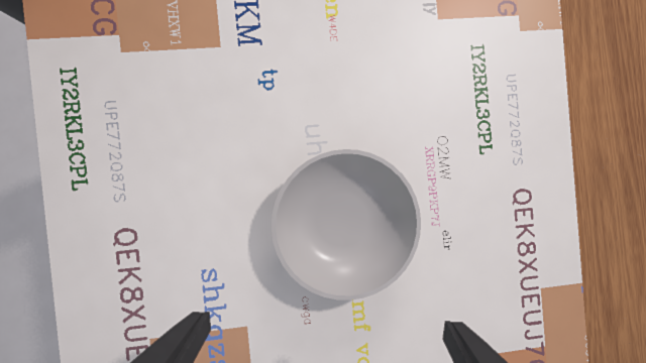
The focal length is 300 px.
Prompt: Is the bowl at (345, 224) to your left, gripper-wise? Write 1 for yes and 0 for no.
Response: 0

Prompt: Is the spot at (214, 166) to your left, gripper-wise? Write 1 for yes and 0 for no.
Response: 1

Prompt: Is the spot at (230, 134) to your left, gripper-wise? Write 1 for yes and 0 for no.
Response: 1

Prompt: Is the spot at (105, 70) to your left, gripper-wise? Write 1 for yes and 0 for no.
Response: 1

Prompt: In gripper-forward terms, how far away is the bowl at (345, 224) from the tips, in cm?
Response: Approx. 10.8 cm.

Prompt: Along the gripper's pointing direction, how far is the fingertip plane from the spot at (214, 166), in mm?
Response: Looks like 111 mm.

